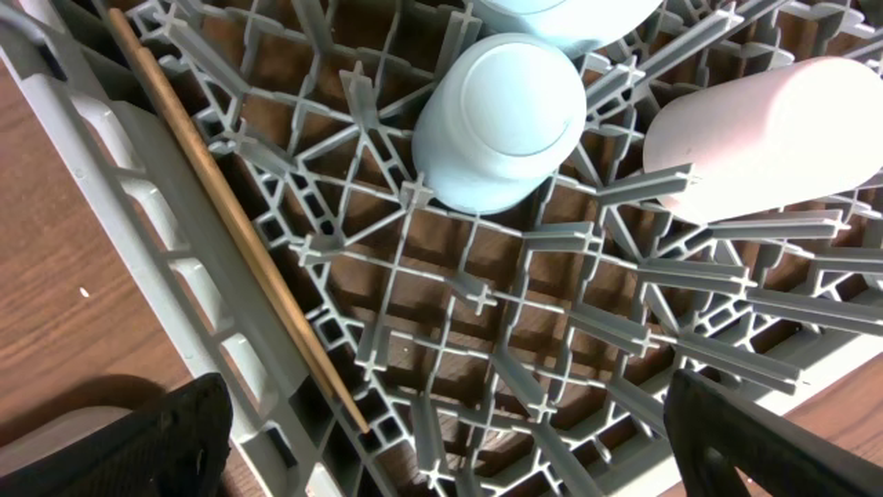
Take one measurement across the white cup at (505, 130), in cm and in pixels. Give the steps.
True span ≈ 5.5 cm
Edge pixels: (447, 73), (548, 173)
Span in pixels = √((548 - 447)² + (173 - 73)²) = 142 px
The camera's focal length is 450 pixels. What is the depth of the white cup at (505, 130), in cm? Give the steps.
Distance from the camera = focal length · true span / span in pixels = 450 · 5.5 / 142 = 17.4 cm
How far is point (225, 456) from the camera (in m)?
0.094
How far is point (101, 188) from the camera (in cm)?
16.6
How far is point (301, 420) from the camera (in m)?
0.223
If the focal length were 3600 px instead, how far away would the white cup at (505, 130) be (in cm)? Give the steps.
Distance from the camera = focal length · true span / span in pixels = 3600 · 5.5 / 142 = 139.4 cm
